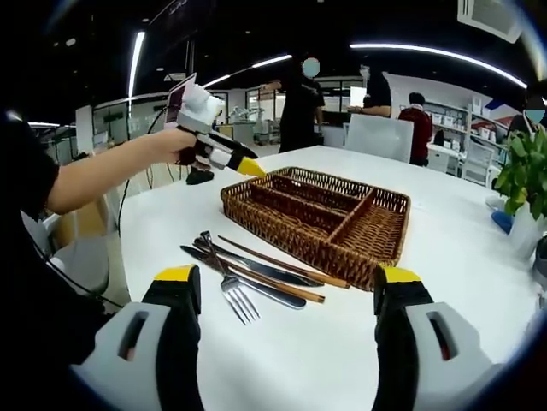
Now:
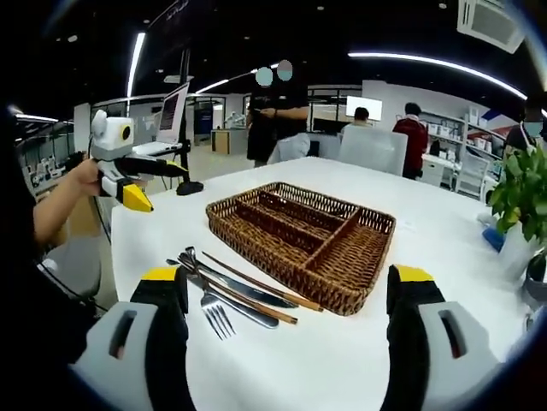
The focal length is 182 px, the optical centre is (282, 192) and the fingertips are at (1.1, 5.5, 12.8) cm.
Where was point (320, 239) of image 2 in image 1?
[340, 216]
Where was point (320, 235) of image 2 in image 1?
[339, 212]
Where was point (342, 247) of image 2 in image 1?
[360, 225]
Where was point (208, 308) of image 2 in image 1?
[230, 292]
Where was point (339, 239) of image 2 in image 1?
[357, 218]
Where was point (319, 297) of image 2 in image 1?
[345, 273]
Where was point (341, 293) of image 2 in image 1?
[369, 265]
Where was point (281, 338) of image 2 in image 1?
[308, 319]
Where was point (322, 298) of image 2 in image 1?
[348, 274]
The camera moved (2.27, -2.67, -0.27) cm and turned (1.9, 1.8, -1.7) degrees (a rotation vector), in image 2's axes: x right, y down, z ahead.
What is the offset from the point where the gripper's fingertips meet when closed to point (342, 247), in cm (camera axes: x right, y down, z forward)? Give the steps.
In image 1: (360, 225)
Lens distortion: too large to triangulate
Depth: about 33.4 cm
Right of the camera: about 11.9 cm
Down from the camera: about 10.7 cm
Offset = (right, down, depth) - fingertips = (11.9, 10.7, 33.4) - (1.1, 5.5, 12.8) = (10.8, 5.2, 20.6) cm
Between the fingers? no
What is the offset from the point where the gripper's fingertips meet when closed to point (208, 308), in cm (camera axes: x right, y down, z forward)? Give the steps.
In image 1: (230, 292)
Lens distortion: too large to triangulate
Depth: about 19.4 cm
Right of the camera: about -9.9 cm
Down from the camera: about 15.7 cm
Offset = (right, down, depth) - fingertips = (-9.9, 15.7, 19.4) - (1.1, 5.5, 12.8) = (-11.0, 10.2, 6.6) cm
Between the fingers? no
